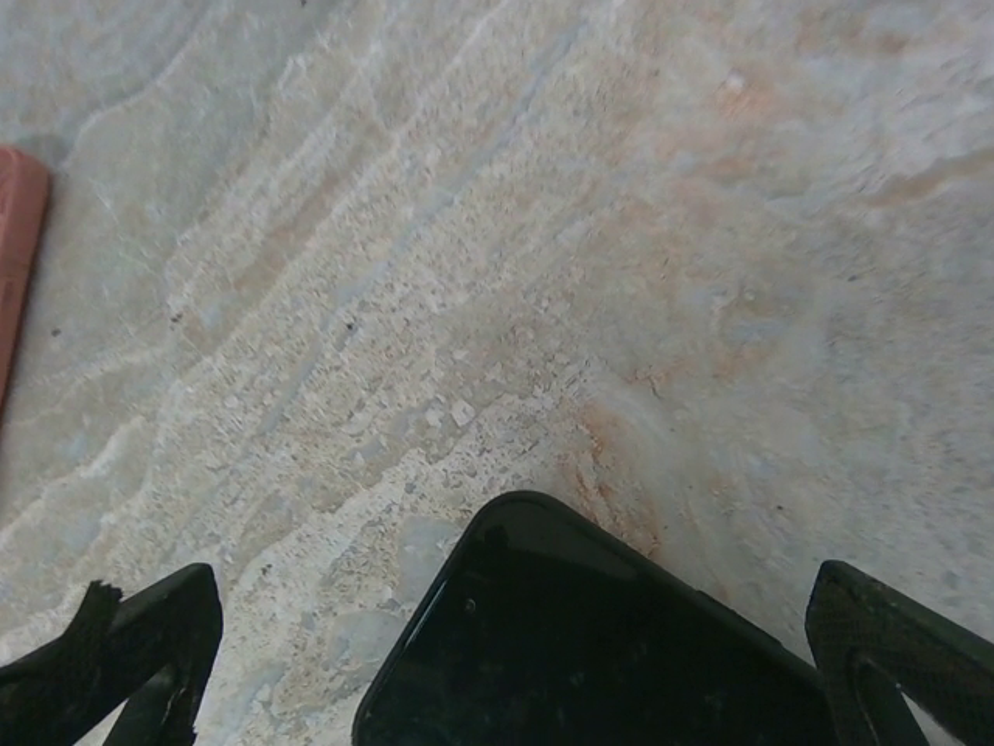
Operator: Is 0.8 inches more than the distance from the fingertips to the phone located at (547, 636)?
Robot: No
